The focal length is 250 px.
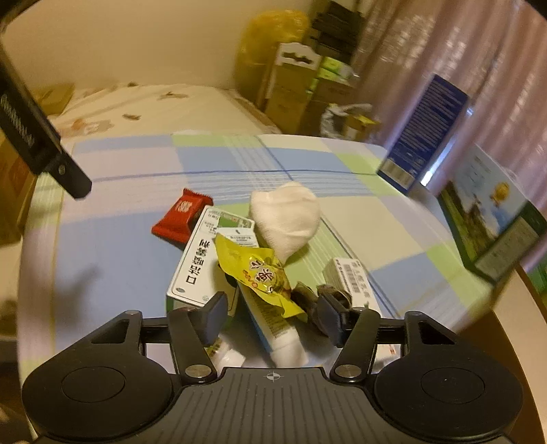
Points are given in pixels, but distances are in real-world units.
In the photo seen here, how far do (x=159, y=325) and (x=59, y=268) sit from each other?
167 millimetres

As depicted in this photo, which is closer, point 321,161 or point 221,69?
point 321,161

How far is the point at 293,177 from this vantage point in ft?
1.28

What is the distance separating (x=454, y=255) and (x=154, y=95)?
1.52 meters

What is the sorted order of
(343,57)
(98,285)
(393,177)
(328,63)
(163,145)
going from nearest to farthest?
(98,285) → (163,145) → (393,177) → (328,63) → (343,57)

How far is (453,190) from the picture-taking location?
541 millimetres

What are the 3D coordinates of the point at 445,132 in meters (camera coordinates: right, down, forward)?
(0.357, -0.218, 0.411)

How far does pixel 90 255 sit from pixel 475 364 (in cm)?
26.0

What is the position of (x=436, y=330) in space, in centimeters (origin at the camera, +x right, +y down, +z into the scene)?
(5.6, 3.1, 7.0)

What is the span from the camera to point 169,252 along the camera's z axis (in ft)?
0.73

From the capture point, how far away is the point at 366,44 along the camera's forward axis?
1408 millimetres

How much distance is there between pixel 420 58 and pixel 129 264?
5.896 ft

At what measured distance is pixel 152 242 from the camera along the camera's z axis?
0.22 metres

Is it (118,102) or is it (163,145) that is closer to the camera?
(163,145)

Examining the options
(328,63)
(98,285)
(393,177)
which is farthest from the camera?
(328,63)

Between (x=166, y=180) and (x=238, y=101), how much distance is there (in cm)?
131.4

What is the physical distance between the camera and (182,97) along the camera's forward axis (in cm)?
121.1

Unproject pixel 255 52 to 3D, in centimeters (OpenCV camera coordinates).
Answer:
(-10.6, -109.3, 122.0)

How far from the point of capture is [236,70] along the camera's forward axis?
1.42 metres

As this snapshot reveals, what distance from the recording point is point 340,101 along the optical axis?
1.14m

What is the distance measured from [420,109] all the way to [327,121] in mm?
734

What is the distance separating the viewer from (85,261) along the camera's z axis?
7.12 inches

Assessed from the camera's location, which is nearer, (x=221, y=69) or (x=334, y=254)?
(x=334, y=254)
